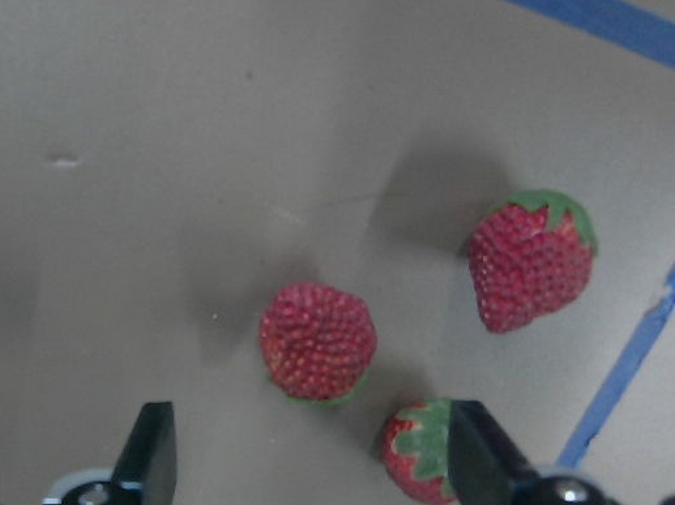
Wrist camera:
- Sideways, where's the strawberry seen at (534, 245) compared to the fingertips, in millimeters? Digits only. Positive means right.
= 55
